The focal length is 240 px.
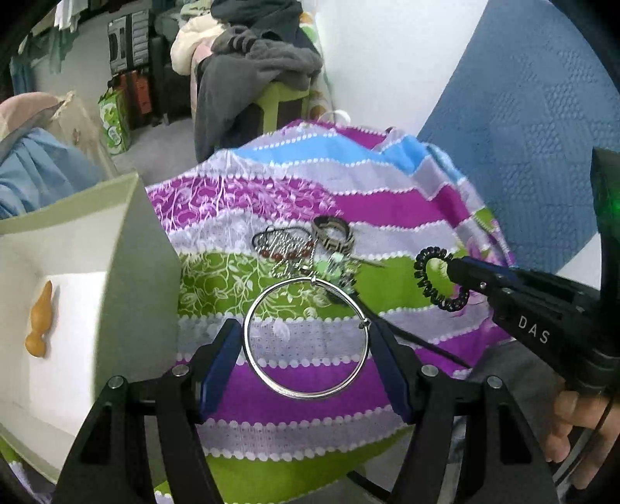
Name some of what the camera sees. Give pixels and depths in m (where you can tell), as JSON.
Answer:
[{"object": "green stool", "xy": [271, 101], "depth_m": 0.545}, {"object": "large silver bangle", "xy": [306, 337]}, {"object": "striped cloth", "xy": [310, 422], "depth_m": 0.147}, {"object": "orange ornament", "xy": [38, 321]}, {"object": "blue quilt", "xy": [522, 136]}, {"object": "pale green open box", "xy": [127, 240], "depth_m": 0.100}]

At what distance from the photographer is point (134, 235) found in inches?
4.25

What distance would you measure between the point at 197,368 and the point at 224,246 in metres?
0.153

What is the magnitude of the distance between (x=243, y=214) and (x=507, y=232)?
1.224 feet

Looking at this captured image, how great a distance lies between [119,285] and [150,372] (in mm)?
57

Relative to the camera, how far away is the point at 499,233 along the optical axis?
0.261 metres

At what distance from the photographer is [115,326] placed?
7.8 centimetres

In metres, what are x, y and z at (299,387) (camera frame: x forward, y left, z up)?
(0.163, 0.004, -0.097)

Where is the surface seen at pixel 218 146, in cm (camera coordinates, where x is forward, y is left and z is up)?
(73.7, 30.4, 40.0)

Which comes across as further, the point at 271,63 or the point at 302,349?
the point at 271,63

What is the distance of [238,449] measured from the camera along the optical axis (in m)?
0.126

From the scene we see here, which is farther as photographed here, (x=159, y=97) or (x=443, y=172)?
(x=159, y=97)

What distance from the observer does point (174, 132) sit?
109.7 centimetres

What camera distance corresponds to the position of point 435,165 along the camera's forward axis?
31.2 centimetres

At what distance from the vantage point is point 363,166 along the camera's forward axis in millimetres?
329

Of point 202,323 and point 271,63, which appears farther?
point 271,63

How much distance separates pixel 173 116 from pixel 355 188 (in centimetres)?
145.8

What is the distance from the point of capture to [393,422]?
155mm
